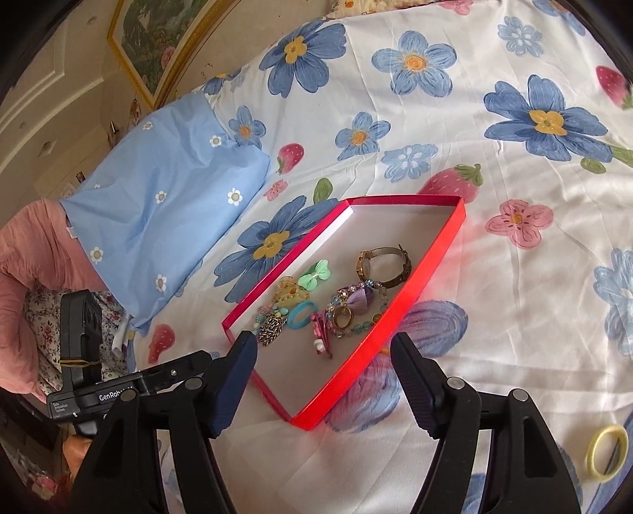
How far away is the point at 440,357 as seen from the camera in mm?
155

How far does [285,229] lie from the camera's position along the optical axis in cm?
47.9

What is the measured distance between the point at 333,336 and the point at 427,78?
20.27 inches

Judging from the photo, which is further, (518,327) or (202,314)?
(202,314)

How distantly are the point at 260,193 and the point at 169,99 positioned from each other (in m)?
1.196

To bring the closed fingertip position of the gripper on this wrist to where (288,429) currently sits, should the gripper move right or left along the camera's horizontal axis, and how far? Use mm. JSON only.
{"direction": "left", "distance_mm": 28}

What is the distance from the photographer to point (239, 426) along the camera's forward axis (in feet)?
0.558

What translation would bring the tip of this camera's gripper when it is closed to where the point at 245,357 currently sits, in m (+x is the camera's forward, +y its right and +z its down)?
(-0.031, -0.034, 0.001)

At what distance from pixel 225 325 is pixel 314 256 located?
0.167m

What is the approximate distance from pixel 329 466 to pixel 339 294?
0.166 metres

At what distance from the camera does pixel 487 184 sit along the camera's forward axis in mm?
254

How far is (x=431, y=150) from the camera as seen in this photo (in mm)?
370

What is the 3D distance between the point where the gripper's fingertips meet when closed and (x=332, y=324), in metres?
0.112

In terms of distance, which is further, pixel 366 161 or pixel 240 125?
pixel 240 125

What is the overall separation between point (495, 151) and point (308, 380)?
1.376ft

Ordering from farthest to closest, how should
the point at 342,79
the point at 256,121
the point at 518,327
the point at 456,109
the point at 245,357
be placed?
the point at 256,121 → the point at 342,79 → the point at 456,109 → the point at 518,327 → the point at 245,357

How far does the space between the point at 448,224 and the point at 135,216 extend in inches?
32.10

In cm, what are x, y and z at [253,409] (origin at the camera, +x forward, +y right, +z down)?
(19.0, -6.2, 12.6)

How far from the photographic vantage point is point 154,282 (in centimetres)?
53.9

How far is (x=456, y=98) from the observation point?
0.344 meters

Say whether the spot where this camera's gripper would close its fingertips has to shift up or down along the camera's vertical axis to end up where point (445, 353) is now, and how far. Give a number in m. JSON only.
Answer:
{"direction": "down", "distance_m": 0.024}

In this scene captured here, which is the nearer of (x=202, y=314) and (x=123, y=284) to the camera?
(x=202, y=314)

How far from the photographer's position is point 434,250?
21.2 centimetres

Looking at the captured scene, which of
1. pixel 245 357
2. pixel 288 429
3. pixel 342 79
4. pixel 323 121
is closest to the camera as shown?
pixel 245 357

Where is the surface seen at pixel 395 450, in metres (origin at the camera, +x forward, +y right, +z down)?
(0.117, 0.047, 0.113)

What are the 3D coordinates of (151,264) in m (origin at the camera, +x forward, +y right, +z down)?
(0.555, -0.471, -0.018)

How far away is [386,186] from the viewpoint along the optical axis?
1.352ft
